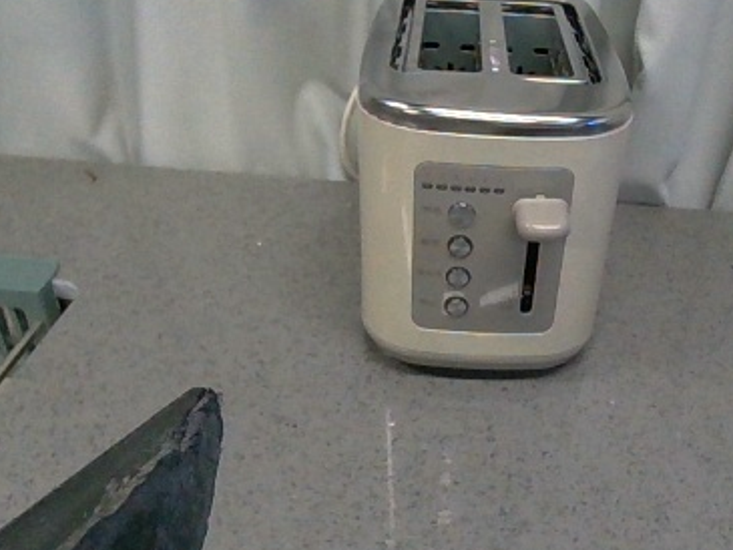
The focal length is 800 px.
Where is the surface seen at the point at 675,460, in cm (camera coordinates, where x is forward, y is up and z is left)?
(44.1, -10.7, -17.7)

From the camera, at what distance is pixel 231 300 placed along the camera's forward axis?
583 millimetres

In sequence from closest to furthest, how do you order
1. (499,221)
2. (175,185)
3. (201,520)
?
1. (201,520)
2. (499,221)
3. (175,185)

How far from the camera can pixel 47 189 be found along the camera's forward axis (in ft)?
2.393

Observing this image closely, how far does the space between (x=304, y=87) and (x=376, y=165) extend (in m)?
0.294

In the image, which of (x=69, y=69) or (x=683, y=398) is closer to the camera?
(x=683, y=398)

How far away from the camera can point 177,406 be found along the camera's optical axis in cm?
9.6

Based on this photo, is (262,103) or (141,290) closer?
(141,290)

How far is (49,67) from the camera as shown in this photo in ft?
2.371

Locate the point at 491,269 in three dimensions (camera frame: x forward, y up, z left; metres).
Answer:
(0.445, 0.003, -0.070)

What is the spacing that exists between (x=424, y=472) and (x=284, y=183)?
14.25 inches

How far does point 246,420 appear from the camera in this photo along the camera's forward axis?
0.481 meters

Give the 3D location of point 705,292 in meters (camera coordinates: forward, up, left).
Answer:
(0.579, -0.013, -0.256)

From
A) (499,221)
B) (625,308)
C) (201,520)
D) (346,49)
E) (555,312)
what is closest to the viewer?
(201,520)

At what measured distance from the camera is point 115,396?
1.651ft

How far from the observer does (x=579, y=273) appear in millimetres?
452

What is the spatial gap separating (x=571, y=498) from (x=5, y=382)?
0.380m

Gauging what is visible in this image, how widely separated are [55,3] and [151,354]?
1.096 feet

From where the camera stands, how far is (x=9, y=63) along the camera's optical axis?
2.374 feet

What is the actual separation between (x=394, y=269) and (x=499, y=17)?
0.192 meters

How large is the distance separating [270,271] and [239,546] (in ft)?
0.806

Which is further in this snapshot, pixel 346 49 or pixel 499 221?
pixel 346 49

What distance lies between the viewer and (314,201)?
0.701 m
